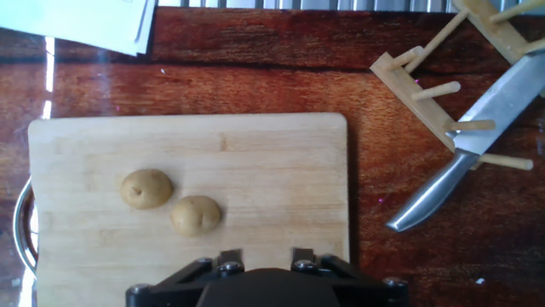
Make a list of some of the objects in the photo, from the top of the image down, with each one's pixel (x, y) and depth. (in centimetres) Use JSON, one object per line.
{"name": "wooden dish rack", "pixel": [494, 25], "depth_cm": 40.5}
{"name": "white paper", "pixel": [123, 26], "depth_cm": 41.2}
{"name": "silver kitchen knife", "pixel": [520, 84], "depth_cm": 39.4}
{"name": "wooden cutting board", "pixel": [278, 182], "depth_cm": 40.7}
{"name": "potato", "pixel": [147, 188], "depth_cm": 37.8}
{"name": "potato", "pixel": [192, 216], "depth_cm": 38.3}

